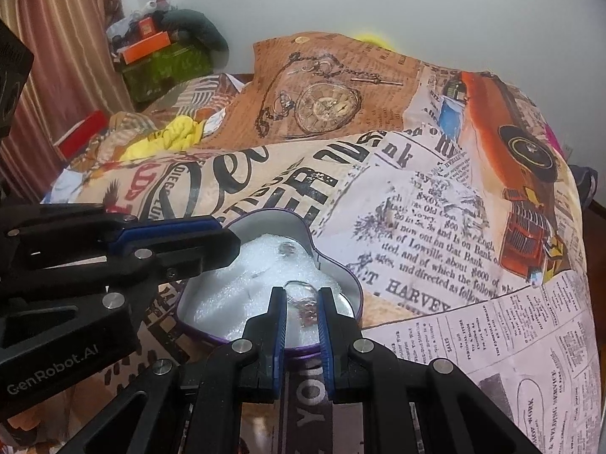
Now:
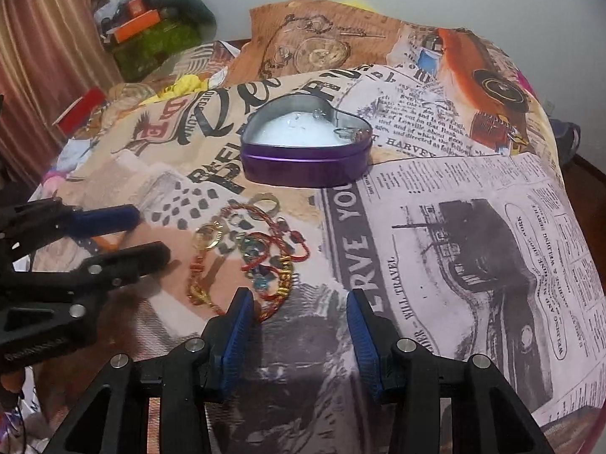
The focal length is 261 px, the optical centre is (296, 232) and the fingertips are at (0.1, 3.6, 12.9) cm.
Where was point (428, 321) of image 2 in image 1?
out of view
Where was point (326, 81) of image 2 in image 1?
[320, 168]
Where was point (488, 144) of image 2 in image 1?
[519, 270]
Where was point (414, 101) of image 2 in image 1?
[435, 203]
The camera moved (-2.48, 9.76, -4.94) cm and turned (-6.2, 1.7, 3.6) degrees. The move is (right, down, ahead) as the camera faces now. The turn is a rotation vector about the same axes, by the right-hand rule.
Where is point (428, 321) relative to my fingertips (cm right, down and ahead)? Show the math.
Match in image 1: out of view, so can't triangulate
Depth ~ 11.2 cm
Right of the camera ~ 6.6 cm
Down from the camera ~ 4.5 cm
Offset = (right, down, depth) - fingertips = (6.6, 4.5, 11.2) - (0.1, 3.6, 12.9) = (6.5, 0.9, -1.7) cm
Between the fingers? no
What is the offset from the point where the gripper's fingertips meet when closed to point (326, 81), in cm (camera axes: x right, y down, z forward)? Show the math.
Match in image 1: (320, 168)
Lens distortion: too large to triangulate
Depth ~ 27.0 cm
Right of the camera ~ 3.5 cm
Down from the camera ~ -17.9 cm
Offset = (right, down, depth) - fingertips = (3.5, -17.9, 27.0) - (0.1, 3.6, 12.9) = (3.4, -21.5, 14.1) cm
Between the fingers? no
